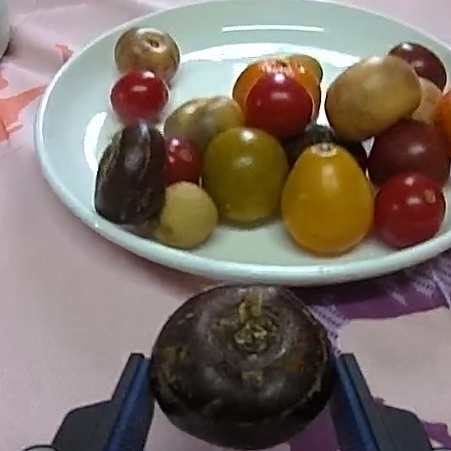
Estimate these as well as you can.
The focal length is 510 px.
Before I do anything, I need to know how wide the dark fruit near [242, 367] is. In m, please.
0.043 m
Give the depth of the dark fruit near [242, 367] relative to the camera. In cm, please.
11.0 cm
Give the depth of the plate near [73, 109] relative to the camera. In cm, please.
26.7 cm
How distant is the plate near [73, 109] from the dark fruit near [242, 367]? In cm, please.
20.8 cm
